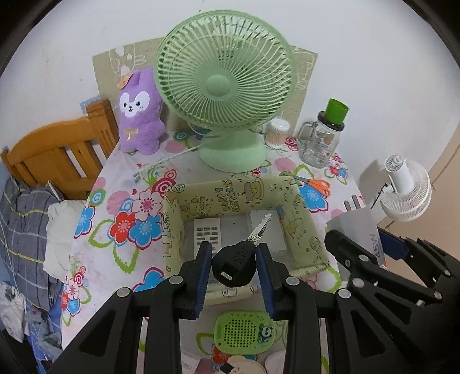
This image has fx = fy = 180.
How wide does the cotton-swab jar measure? Reply in plain English. Around 0.061m, I'd say.
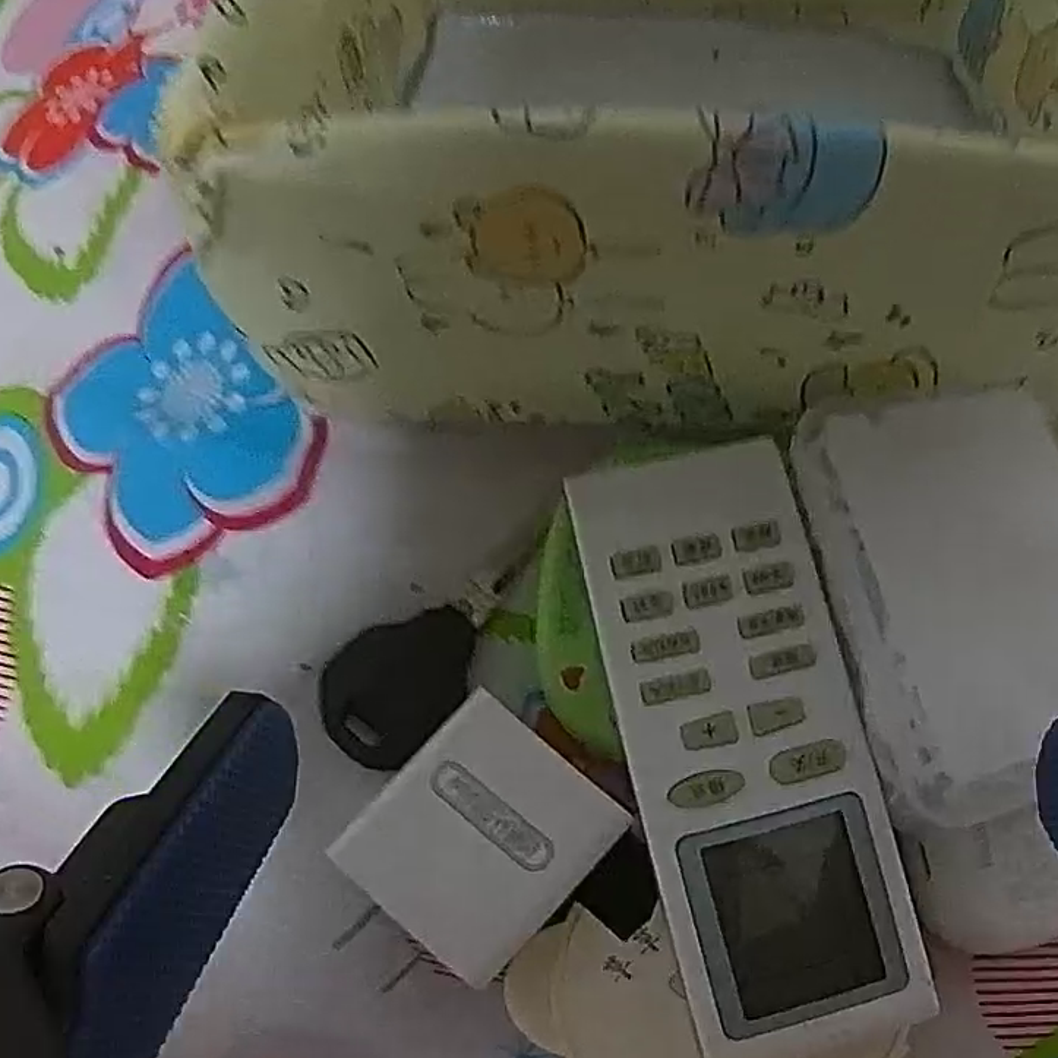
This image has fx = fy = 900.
How wide does the white remote control measure? Reply in plain English. Around 0.042m, I'd say.
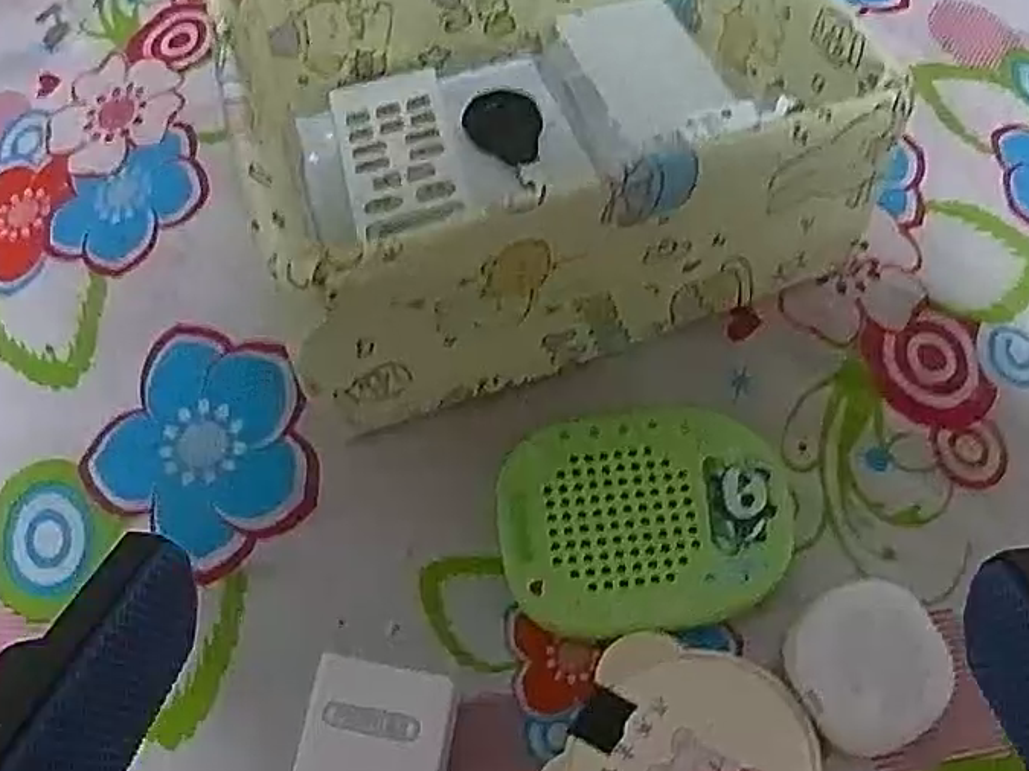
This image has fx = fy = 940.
How wide does the green speaker measure? Reply in plain English. Around 0.095m, I'd say.
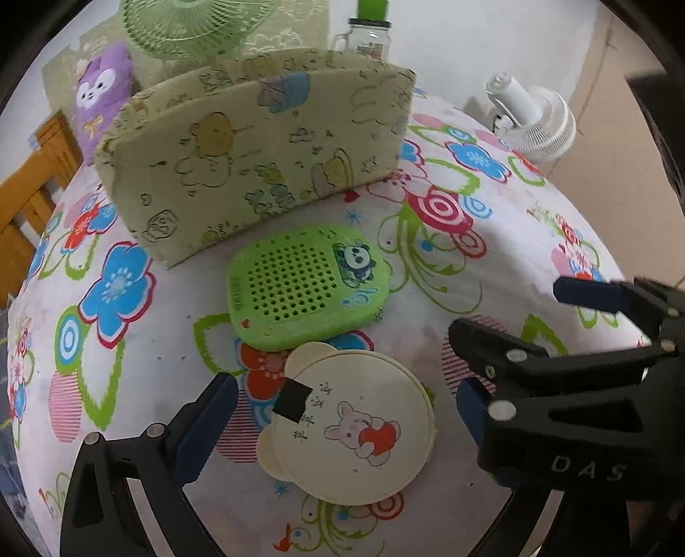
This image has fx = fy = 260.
How wide does the green perforated case near (306, 284) measure? Reply in plain English. Around 0.092m, I'd say.
